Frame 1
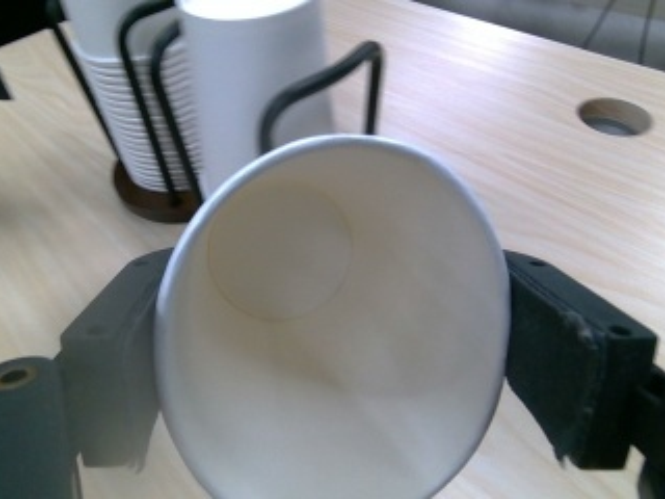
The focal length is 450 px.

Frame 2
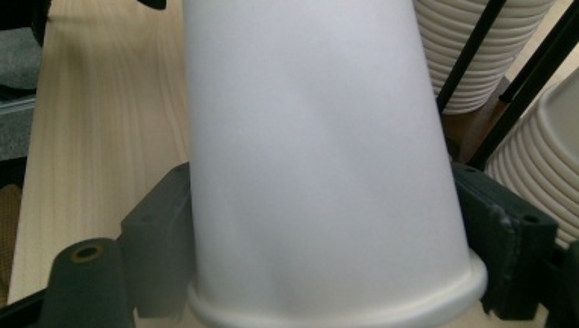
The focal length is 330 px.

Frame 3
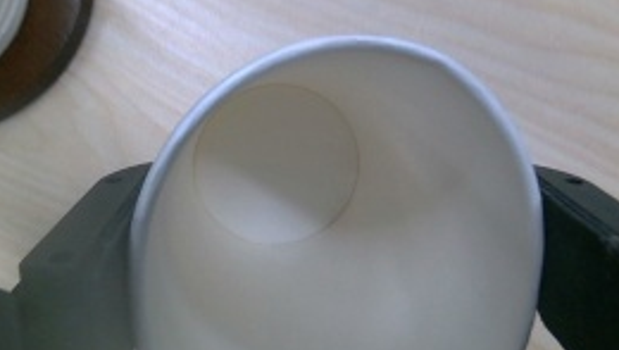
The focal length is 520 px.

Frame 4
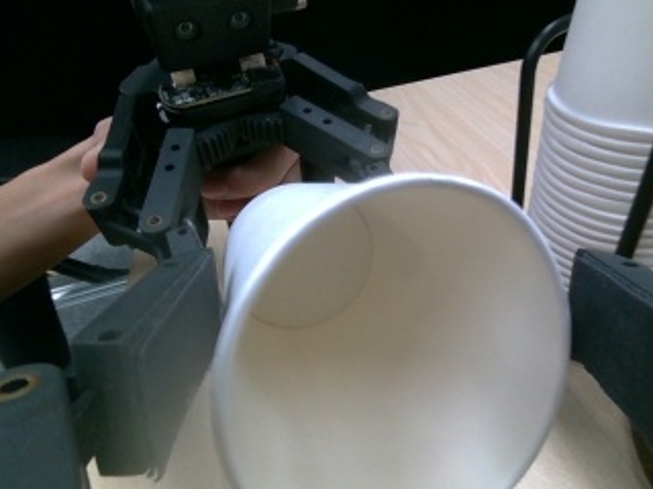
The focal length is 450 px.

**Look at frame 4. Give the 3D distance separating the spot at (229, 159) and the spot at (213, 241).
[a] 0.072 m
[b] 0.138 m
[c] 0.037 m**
b

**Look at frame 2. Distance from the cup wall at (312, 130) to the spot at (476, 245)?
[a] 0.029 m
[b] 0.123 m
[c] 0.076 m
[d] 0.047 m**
d

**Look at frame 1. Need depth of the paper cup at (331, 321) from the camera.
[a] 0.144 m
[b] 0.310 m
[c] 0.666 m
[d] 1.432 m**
a

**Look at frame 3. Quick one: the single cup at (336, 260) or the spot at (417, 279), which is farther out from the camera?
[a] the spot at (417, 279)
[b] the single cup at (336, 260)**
b

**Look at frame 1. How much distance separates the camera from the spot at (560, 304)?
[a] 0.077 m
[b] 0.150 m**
a

